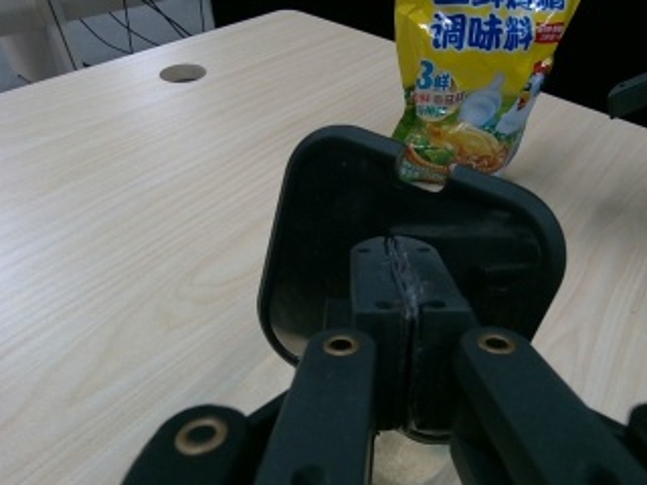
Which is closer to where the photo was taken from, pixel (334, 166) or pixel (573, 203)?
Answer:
Pixel (334, 166), I think.
